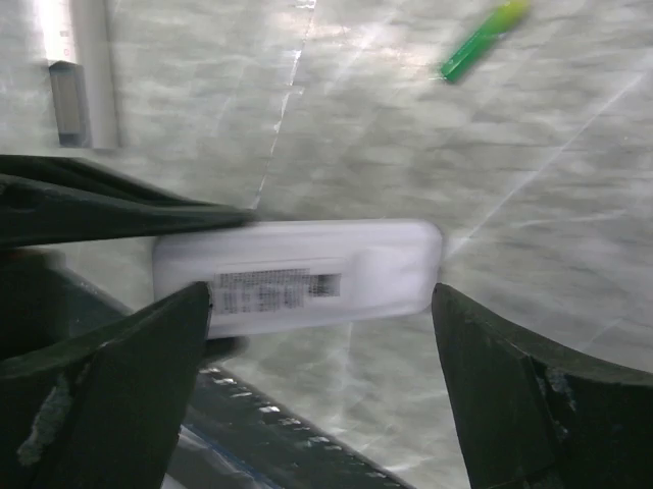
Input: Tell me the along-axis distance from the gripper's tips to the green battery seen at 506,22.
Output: Roughly 10.4 cm.
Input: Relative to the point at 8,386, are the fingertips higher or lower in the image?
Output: Higher.
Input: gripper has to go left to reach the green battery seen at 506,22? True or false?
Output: false
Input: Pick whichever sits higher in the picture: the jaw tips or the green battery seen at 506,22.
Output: The green battery seen at 506,22.
